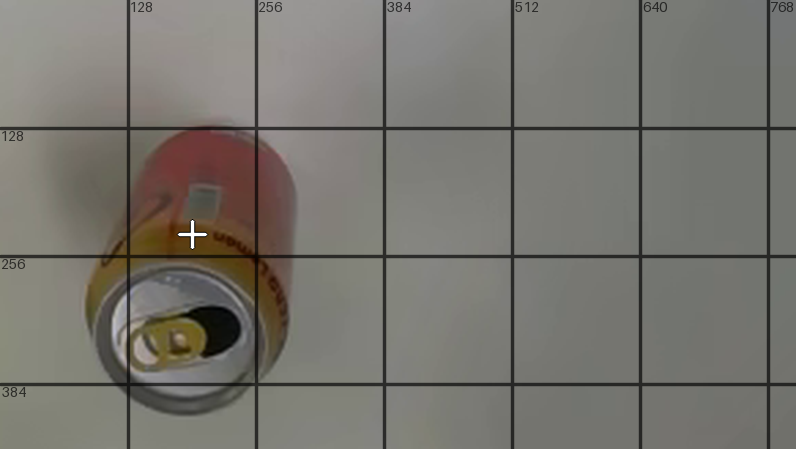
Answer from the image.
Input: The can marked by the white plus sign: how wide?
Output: Best guess: 0.062 metres.
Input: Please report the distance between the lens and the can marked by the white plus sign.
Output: 0.334 metres.
